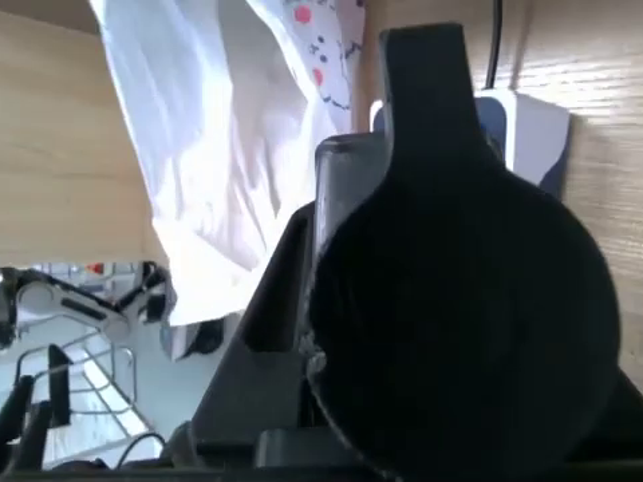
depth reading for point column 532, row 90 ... 22.8 cm
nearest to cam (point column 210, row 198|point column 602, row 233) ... point column 602, row 233
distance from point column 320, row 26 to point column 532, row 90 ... 15.7 cm
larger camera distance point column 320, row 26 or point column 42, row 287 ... point column 42, row 287
